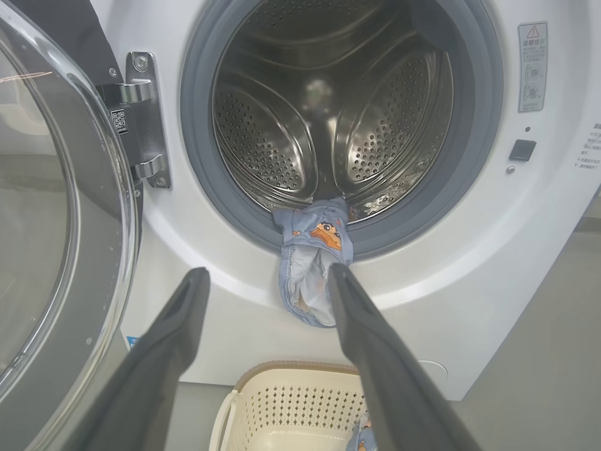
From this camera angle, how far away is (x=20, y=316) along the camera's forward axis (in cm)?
21.3

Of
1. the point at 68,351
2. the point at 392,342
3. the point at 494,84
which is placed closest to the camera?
the point at 392,342

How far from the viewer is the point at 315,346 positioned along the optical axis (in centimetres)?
47.6

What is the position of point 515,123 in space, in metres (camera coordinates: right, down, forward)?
(0.227, -0.108, 0.340)

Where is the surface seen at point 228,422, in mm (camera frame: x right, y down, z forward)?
(-93, 256, 377)

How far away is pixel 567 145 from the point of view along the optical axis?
1.101 feet

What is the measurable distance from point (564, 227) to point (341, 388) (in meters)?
0.368

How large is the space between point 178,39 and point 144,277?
29.2 cm

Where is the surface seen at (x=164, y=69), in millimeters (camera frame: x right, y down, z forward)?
(-137, -158, 308)

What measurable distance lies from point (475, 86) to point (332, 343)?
37.8cm

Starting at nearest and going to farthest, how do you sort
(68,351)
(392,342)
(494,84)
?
(392,342)
(68,351)
(494,84)

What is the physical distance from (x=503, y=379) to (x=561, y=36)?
629 millimetres

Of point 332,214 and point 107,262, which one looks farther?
point 332,214

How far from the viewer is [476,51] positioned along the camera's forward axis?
306mm

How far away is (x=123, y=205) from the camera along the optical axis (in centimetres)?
20.6

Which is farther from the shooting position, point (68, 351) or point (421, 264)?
point (421, 264)

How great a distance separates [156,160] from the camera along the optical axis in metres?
0.335

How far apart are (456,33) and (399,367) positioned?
339mm

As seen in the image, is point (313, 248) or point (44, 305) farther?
point (313, 248)

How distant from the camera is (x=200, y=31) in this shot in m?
0.293

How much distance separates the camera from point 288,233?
39.9 centimetres

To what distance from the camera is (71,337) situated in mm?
199

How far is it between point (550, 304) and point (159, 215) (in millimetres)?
1028
